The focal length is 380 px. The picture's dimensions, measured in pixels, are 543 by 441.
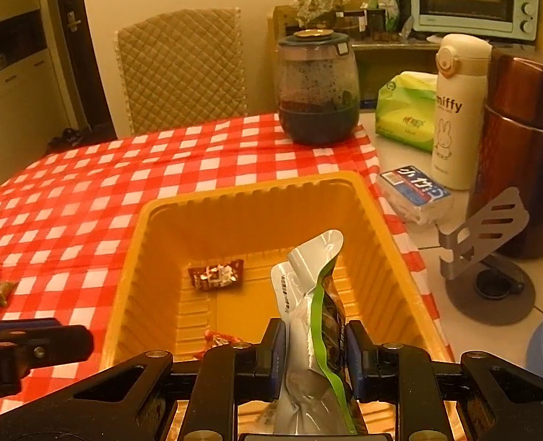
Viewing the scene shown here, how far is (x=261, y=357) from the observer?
0.318ft

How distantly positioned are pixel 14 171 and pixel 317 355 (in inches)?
114.45

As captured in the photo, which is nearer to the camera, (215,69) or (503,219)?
(503,219)

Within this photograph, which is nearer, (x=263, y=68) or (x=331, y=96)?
(x=331, y=96)

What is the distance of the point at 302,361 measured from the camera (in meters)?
0.12

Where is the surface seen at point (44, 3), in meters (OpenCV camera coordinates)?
(-1.936, -1.791, 2.403)

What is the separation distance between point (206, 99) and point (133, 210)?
0.83m

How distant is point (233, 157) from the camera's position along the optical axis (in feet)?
1.85

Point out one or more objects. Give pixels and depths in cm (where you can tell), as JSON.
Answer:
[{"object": "orange plastic tray", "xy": [255, 190], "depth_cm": 36.3}, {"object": "white flask", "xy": [457, 108], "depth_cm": 37.7}, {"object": "silver-and-green snack packet", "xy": [316, 293], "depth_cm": 13.3}, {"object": "brown thermos", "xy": [537, 149], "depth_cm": 26.6}, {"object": "tissue pack", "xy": [406, 113], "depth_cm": 52.9}, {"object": "grey phone stand", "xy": [486, 262]}]

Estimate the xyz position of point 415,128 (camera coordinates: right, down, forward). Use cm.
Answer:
(20.6, -13.6, 52.0)

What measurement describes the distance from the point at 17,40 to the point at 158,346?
126.71 inches

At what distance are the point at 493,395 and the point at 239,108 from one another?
4.148ft

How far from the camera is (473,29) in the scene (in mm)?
970

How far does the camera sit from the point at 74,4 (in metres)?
2.56

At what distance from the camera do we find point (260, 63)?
53.54 inches

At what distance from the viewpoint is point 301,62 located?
1.641ft

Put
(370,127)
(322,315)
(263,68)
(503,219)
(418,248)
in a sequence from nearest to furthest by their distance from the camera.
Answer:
1. (322,315)
2. (503,219)
3. (418,248)
4. (370,127)
5. (263,68)

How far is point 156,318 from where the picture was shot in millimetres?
297
